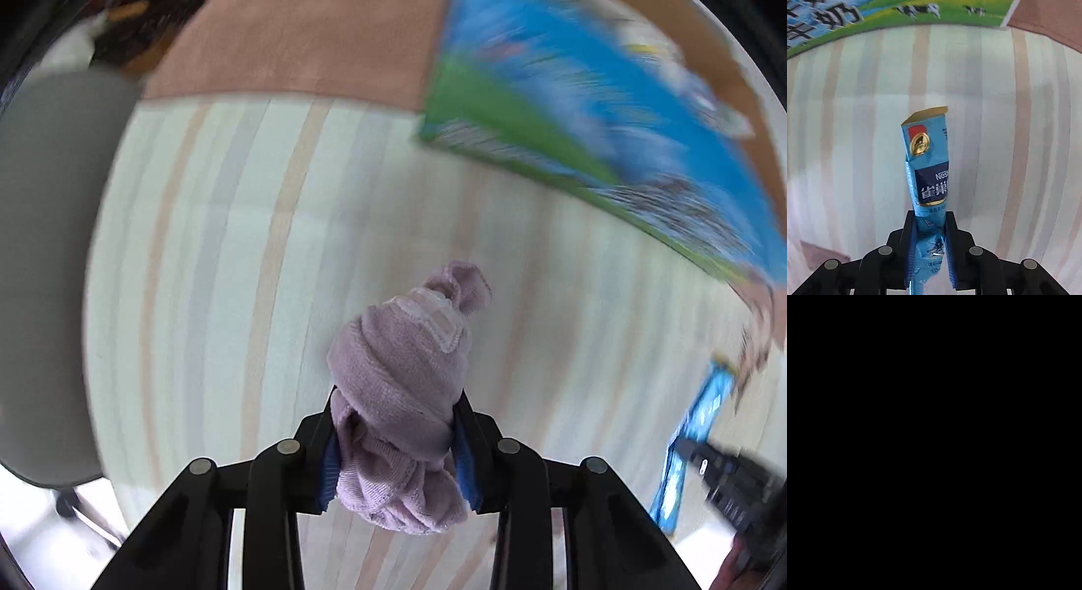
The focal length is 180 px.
### Let me know the depth of the blue Nestle sachet @ (927, 159). (Unit: cm)
Around 8 centimetres.

### How far back from the lens is the spot at (882, 20) in cm?
Around 11 centimetres.

### The blue Nestle sachet @ (927, 159) from the spot at (882, 20), distance in cm?
Around 11 centimetres.

